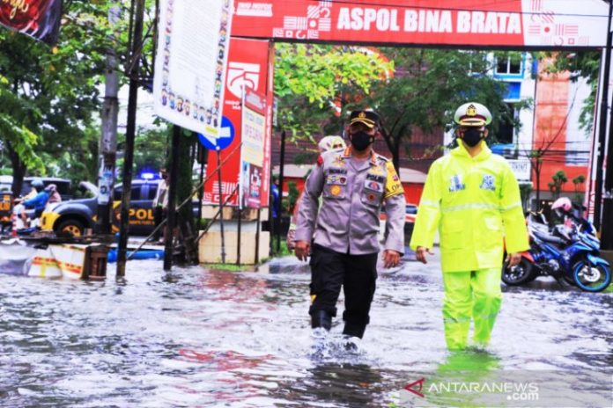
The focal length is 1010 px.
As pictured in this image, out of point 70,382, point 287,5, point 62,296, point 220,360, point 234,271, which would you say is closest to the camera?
point 70,382

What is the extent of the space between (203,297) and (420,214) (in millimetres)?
4405

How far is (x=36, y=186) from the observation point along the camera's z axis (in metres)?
28.6

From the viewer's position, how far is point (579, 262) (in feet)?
52.7

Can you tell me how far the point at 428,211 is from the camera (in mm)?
7543

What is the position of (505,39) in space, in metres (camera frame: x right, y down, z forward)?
(3.80, -3.14, 19.20)

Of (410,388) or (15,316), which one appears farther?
(15,316)

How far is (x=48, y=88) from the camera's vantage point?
1769cm

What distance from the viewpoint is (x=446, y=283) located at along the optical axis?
749 centimetres

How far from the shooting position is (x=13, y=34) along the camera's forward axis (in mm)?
16391

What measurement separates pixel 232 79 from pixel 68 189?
70.0 ft

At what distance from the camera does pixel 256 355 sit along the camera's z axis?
6.94m

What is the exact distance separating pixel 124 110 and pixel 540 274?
36.5 metres

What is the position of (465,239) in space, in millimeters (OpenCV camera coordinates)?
(1175, 264, 7457)

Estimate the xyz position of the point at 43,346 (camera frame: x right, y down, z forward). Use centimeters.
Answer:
(-183, 100, 703)

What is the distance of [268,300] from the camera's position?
11500 millimetres

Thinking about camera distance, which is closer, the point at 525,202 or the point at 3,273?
the point at 3,273

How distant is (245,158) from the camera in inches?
667

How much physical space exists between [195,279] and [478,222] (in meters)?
7.23

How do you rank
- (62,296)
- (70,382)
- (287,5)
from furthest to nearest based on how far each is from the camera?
(287,5)
(62,296)
(70,382)

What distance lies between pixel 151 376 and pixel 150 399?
0.71 metres

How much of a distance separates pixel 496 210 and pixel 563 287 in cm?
936

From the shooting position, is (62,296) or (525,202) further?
(525,202)
